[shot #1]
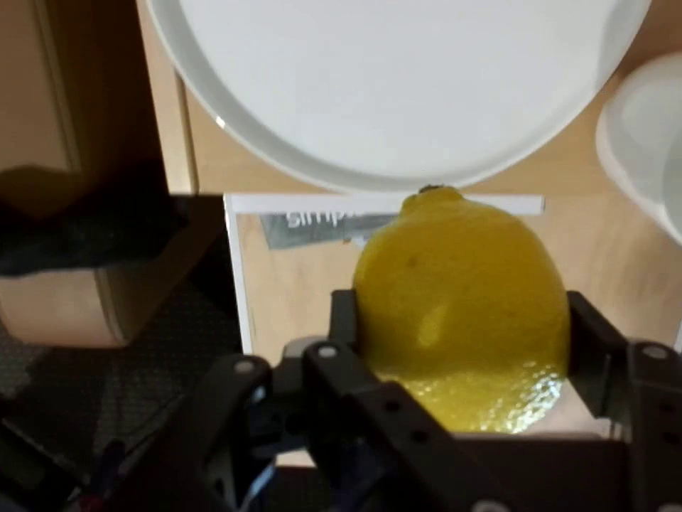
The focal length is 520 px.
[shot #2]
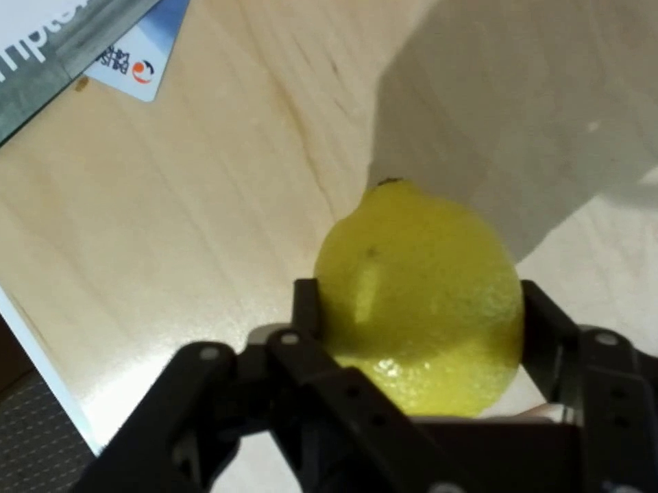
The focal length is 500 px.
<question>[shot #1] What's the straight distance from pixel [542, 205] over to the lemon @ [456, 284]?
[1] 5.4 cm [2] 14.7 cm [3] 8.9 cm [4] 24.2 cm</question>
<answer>4</answer>
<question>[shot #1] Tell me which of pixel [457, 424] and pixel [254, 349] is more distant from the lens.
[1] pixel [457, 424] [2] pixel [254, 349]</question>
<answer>2</answer>
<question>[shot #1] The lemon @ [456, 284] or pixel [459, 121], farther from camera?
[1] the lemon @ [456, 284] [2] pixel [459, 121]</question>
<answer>2</answer>
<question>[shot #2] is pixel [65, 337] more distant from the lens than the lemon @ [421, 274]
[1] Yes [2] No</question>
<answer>1</answer>
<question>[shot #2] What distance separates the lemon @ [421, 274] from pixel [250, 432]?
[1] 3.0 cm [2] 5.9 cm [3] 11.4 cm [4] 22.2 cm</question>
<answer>2</answer>
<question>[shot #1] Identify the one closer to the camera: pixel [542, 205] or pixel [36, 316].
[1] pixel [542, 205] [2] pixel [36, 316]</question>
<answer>1</answer>
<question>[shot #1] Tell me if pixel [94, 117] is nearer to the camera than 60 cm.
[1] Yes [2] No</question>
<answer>1</answer>
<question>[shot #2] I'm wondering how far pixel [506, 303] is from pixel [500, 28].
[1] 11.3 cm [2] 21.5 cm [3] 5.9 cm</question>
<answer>1</answer>
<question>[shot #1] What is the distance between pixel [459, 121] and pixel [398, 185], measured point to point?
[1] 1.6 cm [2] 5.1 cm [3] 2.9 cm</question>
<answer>2</answer>
